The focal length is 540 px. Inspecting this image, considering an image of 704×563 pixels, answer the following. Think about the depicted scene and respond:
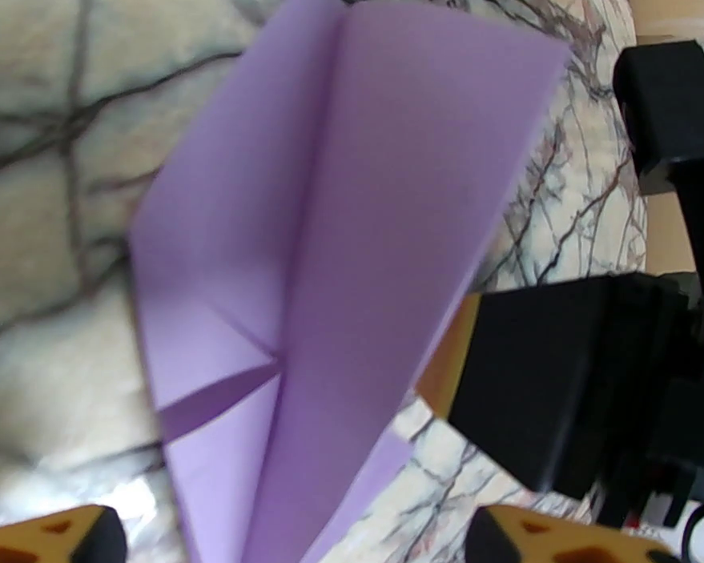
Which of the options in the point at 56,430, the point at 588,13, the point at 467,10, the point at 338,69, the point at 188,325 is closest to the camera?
the point at 56,430

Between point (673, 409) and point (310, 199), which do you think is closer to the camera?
point (673, 409)

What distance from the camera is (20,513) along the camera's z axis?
0.305ft

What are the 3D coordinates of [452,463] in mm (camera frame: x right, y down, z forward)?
(47, 82, 231)

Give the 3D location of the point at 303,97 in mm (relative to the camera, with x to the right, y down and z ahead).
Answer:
(-13, -51, 141)

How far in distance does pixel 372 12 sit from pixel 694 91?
104 millimetres

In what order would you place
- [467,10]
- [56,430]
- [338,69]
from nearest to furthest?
1. [56,430]
2. [338,69]
3. [467,10]

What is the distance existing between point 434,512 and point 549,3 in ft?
0.952

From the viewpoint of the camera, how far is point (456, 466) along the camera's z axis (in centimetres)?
23.4

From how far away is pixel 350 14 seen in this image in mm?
145

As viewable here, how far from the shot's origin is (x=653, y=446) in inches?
4.11

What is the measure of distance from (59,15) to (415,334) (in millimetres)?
103

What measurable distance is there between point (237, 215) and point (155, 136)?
29mm

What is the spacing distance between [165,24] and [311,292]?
7.6cm

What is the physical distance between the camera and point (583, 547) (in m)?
0.074

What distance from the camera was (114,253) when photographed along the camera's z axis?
0.350 ft

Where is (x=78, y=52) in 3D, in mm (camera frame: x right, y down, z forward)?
(-56, -48, 93)

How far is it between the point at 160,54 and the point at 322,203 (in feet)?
0.184

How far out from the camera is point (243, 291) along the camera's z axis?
0.134 m

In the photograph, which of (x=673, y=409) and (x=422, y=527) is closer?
(x=673, y=409)

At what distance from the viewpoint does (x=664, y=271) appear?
577 millimetres

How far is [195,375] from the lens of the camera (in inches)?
4.95

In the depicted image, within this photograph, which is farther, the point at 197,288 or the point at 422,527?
the point at 422,527
